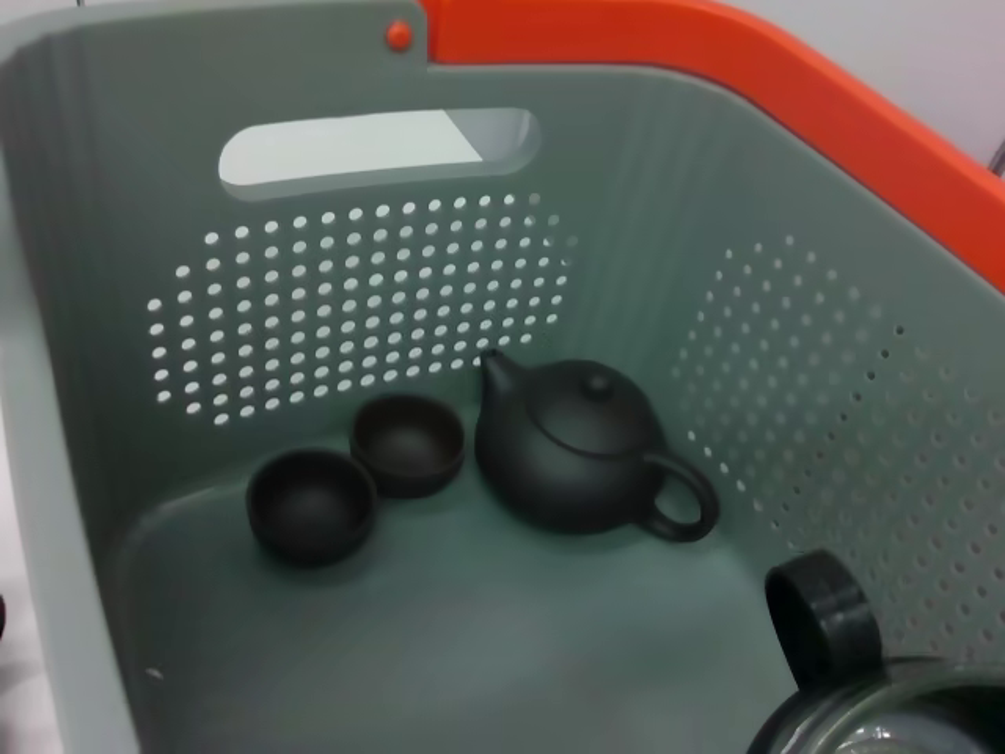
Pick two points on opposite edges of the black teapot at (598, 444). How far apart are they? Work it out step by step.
Real size ≈ 6.9 cm
Edge pixels: (591, 531), (605, 366)
Apparent size = √((605 − 591)² + (531 − 366)²) = 166 px
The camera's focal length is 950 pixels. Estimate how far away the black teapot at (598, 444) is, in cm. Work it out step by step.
Depth = focal length × real size / apparent size = 950 × 6.9 / 166 = 39.5 cm
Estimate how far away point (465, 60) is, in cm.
31.8
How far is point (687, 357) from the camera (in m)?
0.411
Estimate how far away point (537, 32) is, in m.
0.326
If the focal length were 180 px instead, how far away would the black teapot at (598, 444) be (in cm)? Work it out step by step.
Depth = focal length × real size / apparent size = 180 × 6.9 / 166 = 7.5 cm
